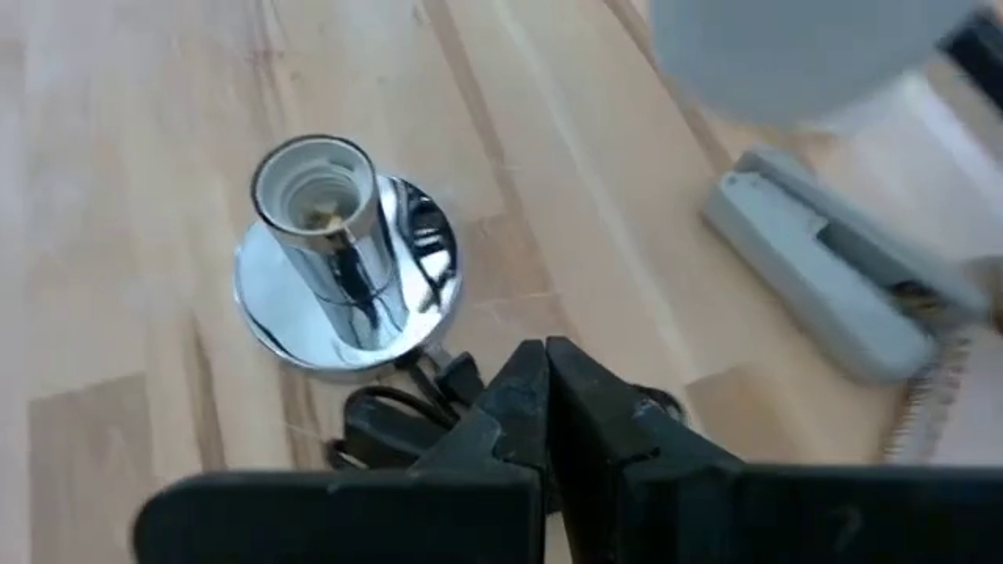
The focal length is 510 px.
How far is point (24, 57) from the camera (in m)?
0.27
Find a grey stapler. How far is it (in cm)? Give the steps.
Location: (834, 263)
Edge pixels: (741, 158), (936, 353)
Size in the image = sqrt((936 - 741)^2 + (353 - 158)^2) = 276 px
Real size: about 11.9 cm
Depth = focal length * real size / size in the image = 510 * 11.9 / 276 = 22.0 cm
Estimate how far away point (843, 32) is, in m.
0.15
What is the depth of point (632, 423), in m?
0.07
